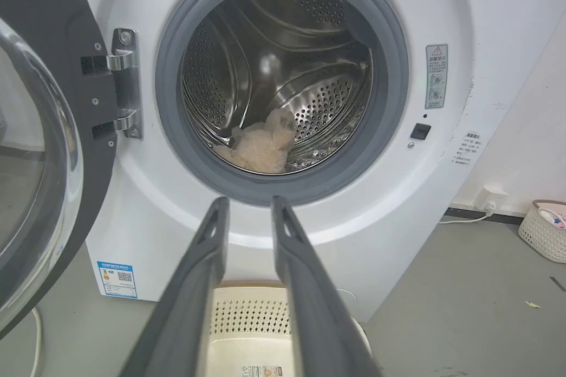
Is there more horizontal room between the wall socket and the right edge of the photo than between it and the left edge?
No
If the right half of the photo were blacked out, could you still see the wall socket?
No
